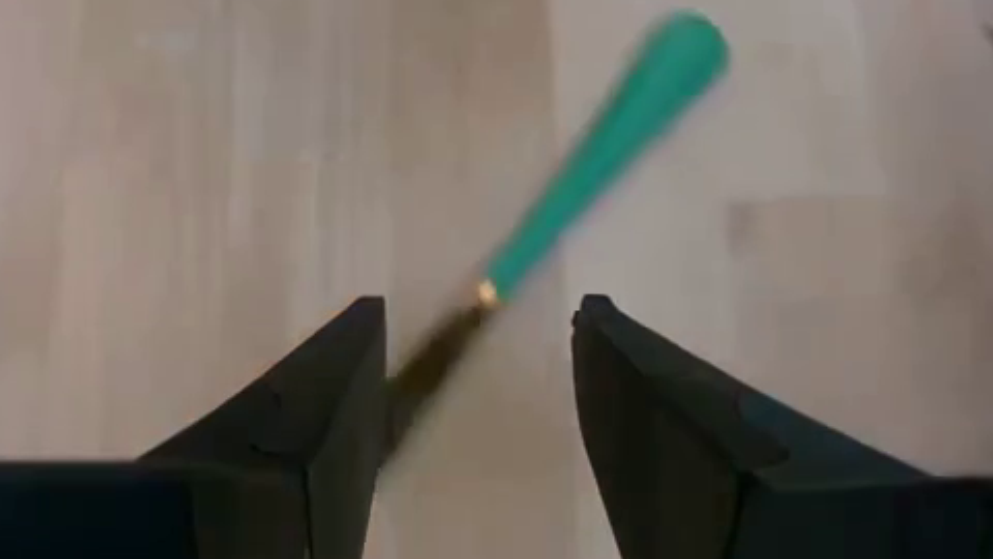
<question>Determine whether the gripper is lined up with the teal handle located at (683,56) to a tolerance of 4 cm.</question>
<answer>no</answer>
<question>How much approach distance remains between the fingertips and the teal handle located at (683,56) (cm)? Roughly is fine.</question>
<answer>10 cm</answer>
